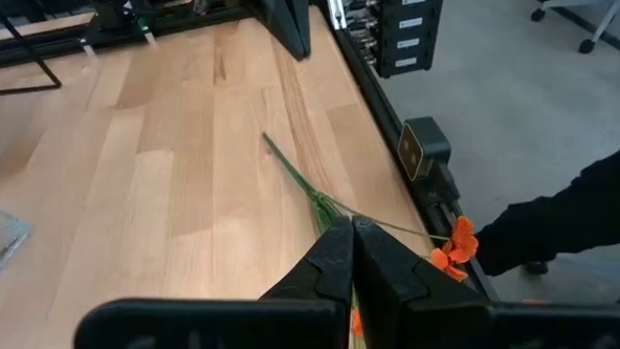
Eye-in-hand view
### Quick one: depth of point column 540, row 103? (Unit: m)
It's about 1.561 metres away.

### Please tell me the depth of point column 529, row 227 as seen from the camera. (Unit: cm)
Point column 529, row 227 sits about 74.6 centimetres away.

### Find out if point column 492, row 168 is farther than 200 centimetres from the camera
No

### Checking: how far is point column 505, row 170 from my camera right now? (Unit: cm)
133.2 centimetres, roughly.

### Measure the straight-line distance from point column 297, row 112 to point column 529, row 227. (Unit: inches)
It's about 24.6 inches.

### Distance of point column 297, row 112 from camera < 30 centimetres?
No

